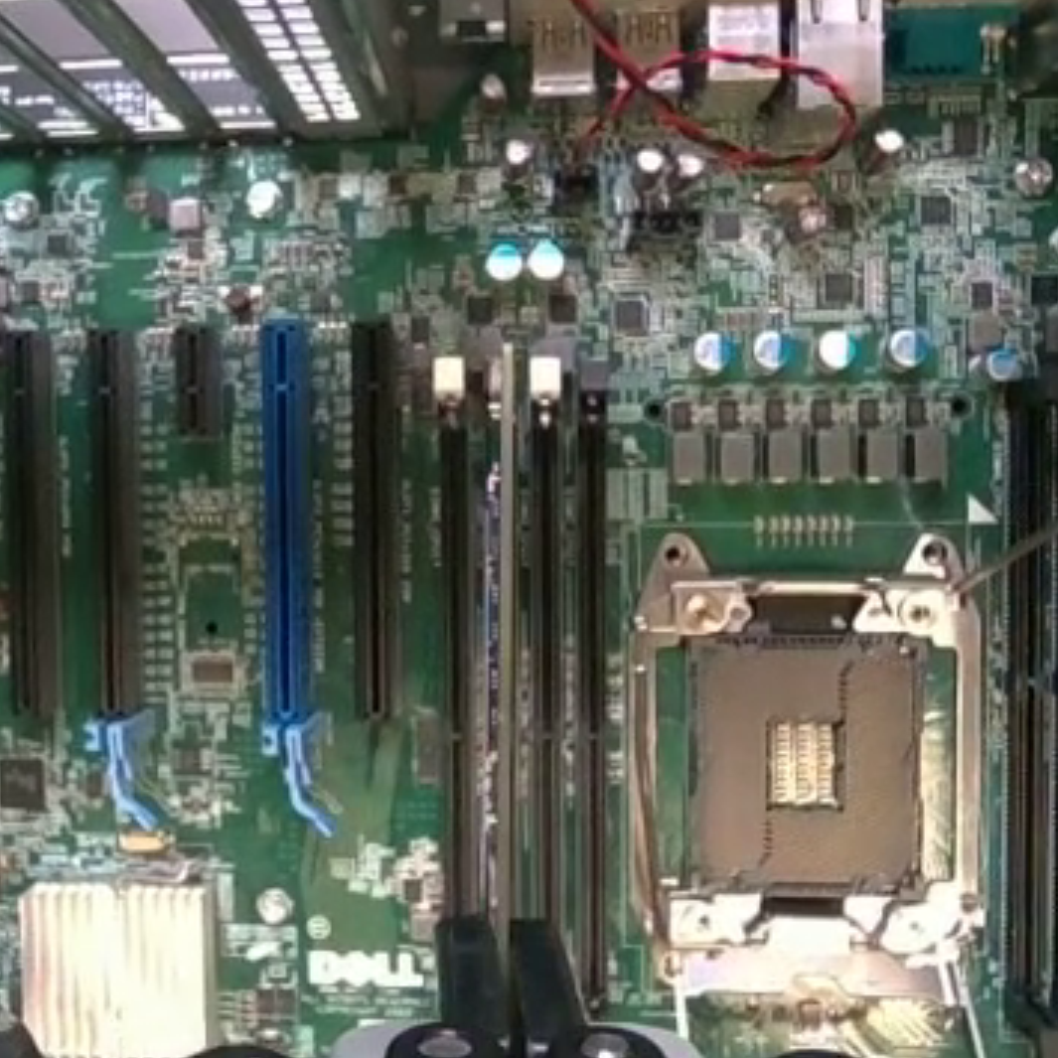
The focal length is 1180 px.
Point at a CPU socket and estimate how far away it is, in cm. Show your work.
Position in the image: (803, 749)
Edge pixels: (804, 579), (804, 999)
Apparent size = 999 - 579 = 420 px
True size ~ 9.3 cm
Depth = focal length * true size / apparent size = 1180 * 9.3 / 420 = 26.1 cm
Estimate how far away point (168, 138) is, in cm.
27.0
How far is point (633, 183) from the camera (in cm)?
26.1
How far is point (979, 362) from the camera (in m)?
0.257
